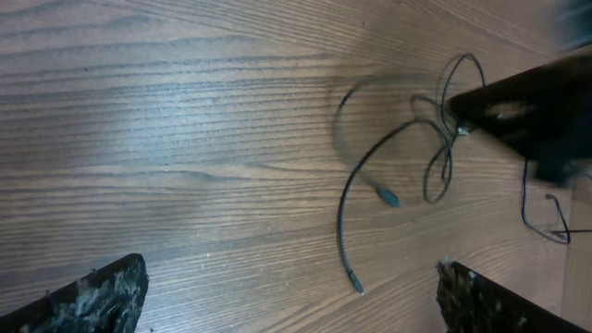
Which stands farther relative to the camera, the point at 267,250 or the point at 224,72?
the point at 267,250

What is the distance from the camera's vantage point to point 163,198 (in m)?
0.254

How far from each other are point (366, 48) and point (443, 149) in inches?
7.98

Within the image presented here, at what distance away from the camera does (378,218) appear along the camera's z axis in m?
0.392

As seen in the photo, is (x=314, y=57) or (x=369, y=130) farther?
(x=369, y=130)

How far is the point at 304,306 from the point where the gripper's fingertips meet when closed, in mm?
277

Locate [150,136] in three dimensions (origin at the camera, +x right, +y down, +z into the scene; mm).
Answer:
(-120, -25, 245)

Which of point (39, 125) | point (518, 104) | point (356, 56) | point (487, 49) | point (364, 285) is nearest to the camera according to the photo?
point (39, 125)

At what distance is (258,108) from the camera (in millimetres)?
292

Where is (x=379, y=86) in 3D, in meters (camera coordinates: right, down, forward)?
(0.103, -0.100, 0.373)

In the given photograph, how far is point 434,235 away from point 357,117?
23.5cm

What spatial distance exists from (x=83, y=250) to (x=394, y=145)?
1.142ft

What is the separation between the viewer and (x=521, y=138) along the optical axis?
237 mm

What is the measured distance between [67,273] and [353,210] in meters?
0.282

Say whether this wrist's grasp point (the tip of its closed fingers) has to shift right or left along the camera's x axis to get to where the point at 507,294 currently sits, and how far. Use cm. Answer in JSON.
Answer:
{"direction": "right", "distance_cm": 4.9}

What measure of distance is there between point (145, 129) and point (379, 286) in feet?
1.125

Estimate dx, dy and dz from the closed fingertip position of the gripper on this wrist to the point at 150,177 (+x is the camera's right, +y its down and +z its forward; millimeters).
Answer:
(-120, -25, 152)

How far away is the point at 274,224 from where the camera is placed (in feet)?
1.022

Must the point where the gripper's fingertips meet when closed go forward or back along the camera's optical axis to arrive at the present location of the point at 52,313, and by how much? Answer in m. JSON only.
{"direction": "back", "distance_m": 0.035}

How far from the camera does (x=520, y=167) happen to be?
23.07 inches

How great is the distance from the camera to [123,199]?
0.239 m

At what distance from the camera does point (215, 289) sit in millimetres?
285

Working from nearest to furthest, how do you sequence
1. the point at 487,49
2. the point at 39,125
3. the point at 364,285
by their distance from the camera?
the point at 39,125, the point at 364,285, the point at 487,49

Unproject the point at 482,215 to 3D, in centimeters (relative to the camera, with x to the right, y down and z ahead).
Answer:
(32.7, 8.5, 52.7)

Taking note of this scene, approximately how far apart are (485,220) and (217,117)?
0.503 m

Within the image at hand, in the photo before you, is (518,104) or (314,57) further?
(314,57)

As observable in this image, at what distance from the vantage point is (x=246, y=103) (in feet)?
0.935
